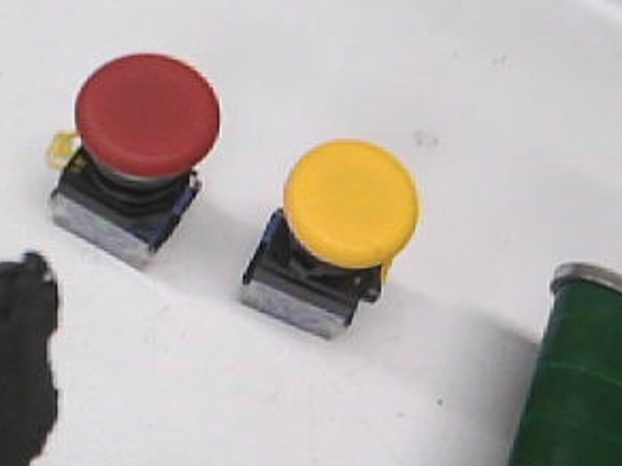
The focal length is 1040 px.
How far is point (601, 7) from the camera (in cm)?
45.2
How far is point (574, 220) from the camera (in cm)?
39.2
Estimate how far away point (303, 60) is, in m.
0.394
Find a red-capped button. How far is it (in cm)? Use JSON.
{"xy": [145, 111], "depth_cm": 28.3}
